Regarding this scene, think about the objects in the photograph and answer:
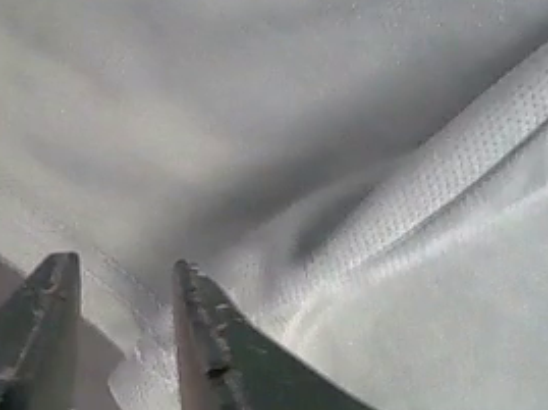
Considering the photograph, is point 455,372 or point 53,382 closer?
point 53,382

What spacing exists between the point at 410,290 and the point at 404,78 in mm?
55

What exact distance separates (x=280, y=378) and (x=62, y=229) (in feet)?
0.43

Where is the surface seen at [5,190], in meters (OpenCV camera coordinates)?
(-0.071, -0.004, 0.204)

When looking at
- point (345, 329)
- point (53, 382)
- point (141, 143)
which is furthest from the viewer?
point (345, 329)

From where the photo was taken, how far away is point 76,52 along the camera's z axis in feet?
0.58

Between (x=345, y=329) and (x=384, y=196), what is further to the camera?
(x=345, y=329)

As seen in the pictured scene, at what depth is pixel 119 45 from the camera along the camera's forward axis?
17.5cm

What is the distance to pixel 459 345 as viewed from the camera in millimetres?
205

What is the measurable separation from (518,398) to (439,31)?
0.10 meters

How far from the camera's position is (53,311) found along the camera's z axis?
0.368ft

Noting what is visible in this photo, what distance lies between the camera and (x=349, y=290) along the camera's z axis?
0.20 m

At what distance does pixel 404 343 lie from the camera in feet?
0.68

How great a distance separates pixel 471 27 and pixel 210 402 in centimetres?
10.2

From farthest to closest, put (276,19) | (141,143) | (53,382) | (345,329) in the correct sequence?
(345,329)
(141,143)
(276,19)
(53,382)

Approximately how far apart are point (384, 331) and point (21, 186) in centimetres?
10.0

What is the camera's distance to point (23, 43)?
0.587ft

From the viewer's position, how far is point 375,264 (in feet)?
0.64

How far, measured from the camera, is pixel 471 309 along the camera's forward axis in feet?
0.65

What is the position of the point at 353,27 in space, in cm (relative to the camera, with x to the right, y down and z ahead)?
(1.6, -3.6, 16.5)

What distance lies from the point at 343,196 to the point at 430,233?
2.1 cm

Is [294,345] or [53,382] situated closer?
[53,382]

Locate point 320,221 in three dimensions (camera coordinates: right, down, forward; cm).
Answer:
(1.0, 0.4, 19.2)
